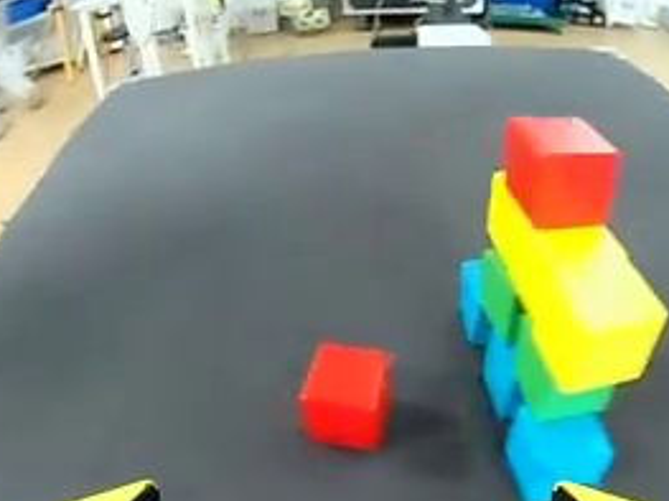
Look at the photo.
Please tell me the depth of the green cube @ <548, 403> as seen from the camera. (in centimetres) 17.9 cm.
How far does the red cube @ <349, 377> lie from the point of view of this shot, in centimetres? 20.9 cm.
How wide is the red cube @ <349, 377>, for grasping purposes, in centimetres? 3.4 cm.
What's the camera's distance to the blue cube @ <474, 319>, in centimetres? 24.9 cm.
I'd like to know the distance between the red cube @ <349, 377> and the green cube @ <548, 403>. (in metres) 0.076 m.
